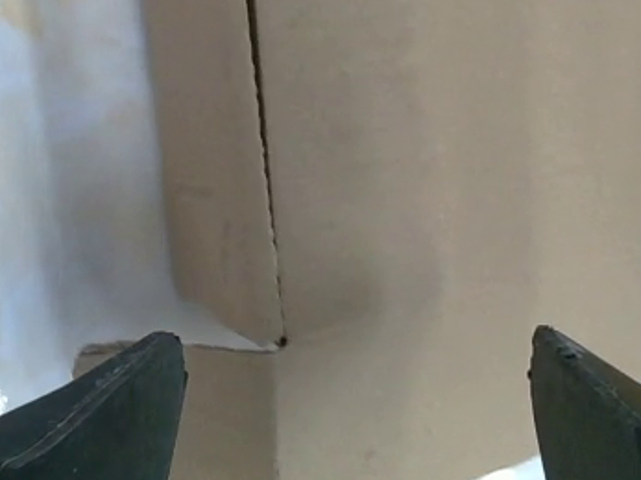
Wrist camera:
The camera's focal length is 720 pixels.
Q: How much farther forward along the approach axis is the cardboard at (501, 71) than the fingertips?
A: Looks like 6.9 centimetres.
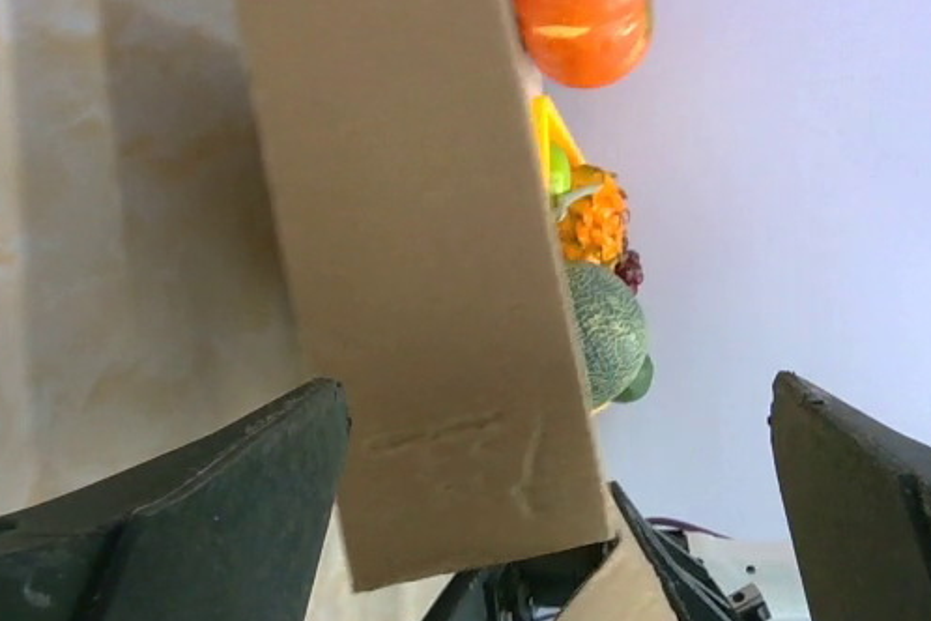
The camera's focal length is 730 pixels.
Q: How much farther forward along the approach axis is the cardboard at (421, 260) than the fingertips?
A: Looks like 3.1 centimetres.
